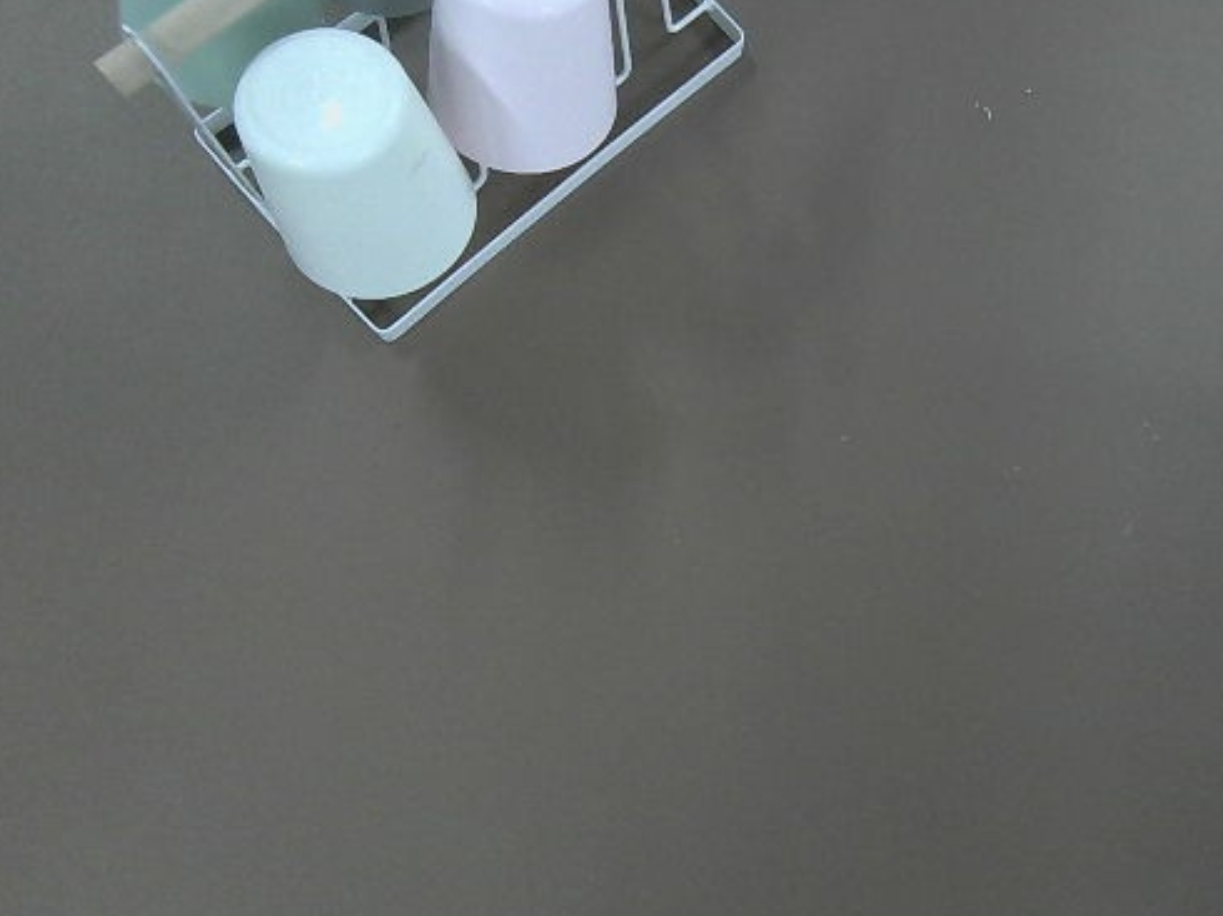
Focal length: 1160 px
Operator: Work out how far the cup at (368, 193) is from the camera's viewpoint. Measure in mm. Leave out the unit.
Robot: 400
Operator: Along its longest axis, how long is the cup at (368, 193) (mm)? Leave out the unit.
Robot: 104
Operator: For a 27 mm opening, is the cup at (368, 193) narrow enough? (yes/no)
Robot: no
